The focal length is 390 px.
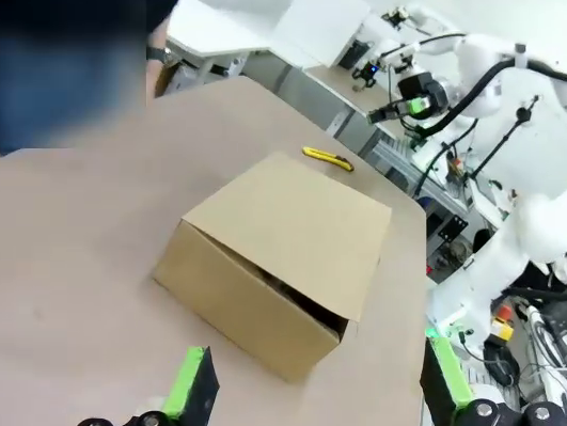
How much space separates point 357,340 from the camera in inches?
18.66

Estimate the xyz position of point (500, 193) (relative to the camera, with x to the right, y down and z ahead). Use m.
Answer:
(1.412, -0.139, 2.258)

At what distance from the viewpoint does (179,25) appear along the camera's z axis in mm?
1055

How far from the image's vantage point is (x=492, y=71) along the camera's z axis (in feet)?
2.008

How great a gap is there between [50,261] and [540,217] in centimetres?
81.6

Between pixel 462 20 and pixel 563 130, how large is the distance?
4.206ft

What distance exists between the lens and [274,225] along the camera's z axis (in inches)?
15.65

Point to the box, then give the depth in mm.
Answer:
[280, 259], 358 mm

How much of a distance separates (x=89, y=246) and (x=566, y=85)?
2.608ft

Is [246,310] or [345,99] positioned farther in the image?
[345,99]

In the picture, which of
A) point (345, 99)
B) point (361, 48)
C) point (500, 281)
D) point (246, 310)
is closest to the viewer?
point (246, 310)

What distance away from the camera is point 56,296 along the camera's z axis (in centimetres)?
30.1

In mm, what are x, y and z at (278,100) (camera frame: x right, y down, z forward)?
(-14, -283, 951)

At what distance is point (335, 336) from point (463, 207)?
5.536 feet

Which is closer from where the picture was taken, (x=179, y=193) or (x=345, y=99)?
(x=179, y=193)

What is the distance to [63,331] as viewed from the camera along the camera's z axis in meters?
0.283

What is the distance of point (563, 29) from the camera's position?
7.552 ft

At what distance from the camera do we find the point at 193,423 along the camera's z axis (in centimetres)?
10.6

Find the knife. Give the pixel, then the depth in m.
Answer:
(327, 157), 0.830 m
